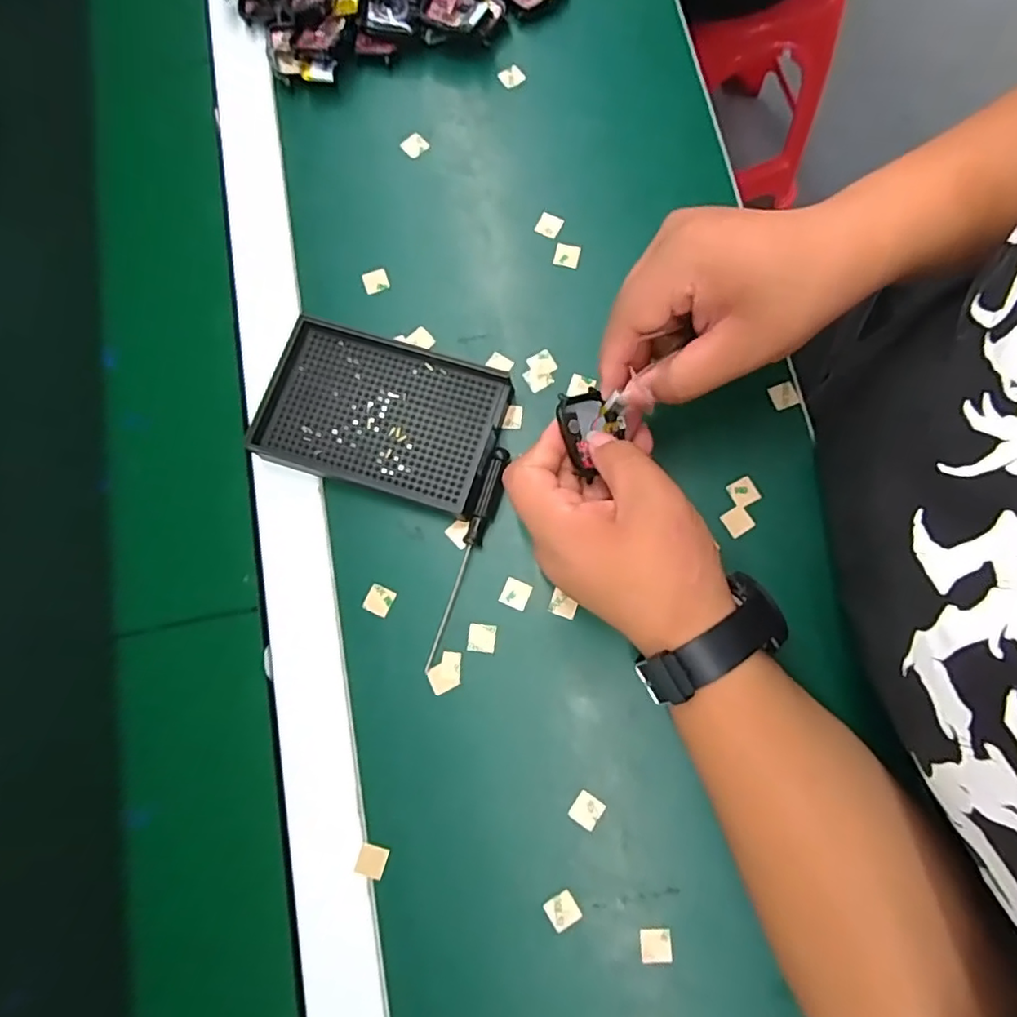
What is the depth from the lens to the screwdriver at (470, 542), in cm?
34.5
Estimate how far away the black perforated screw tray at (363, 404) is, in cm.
36.0
